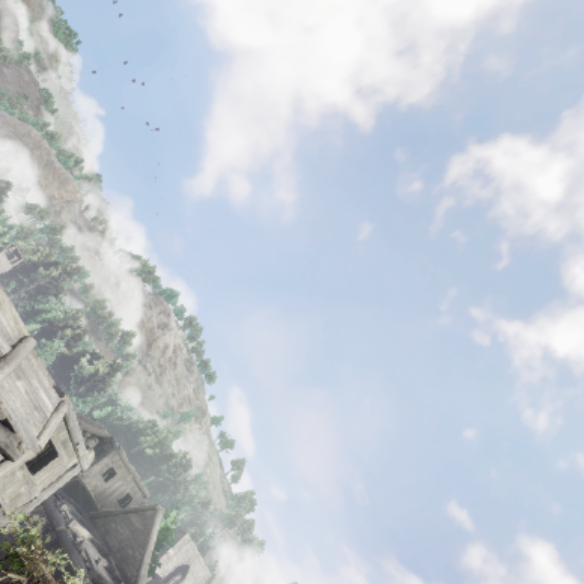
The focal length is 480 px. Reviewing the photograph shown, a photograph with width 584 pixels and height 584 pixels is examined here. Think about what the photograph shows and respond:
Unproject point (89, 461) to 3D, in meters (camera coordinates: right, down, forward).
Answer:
(-7.27, 5.90, 16.91)

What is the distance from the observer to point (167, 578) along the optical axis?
56173 mm

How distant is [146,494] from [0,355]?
2539 centimetres

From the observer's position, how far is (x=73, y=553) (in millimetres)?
20599

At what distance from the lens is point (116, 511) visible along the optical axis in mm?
26369

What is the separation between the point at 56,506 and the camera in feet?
80.2

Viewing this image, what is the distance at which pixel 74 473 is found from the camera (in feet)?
54.1

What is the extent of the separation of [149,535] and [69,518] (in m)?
3.91

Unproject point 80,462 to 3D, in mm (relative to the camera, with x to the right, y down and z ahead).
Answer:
(-7480, 5864, 16642)

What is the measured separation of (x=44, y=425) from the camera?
48.0 ft

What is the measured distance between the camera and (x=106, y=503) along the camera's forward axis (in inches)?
1331

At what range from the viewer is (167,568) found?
5160 centimetres

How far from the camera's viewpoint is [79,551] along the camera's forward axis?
21.0 m

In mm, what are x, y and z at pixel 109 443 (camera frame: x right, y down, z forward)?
(-13889, 11096, 35678)
